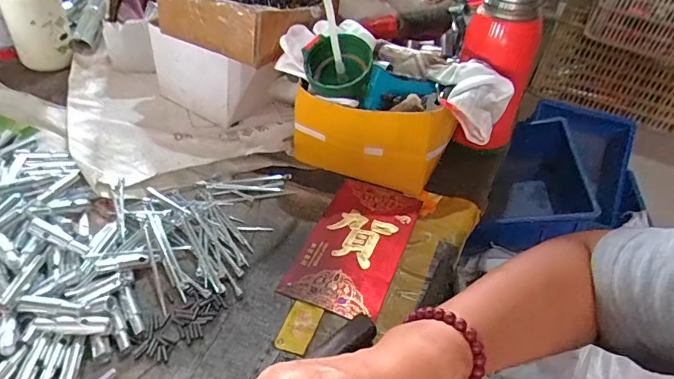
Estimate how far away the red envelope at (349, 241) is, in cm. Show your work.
Endpoints: (374, 185), (324, 310)
Real size ≈ 12.8 cm
Size in pixels = sqrt((374 - 324)^2 + (310 - 185)^2) = 135 px
Focal length ≈ 450 px
Depth = focal length * real size / size in pixels = 450 * 12.8 / 135 = 42.7 cm
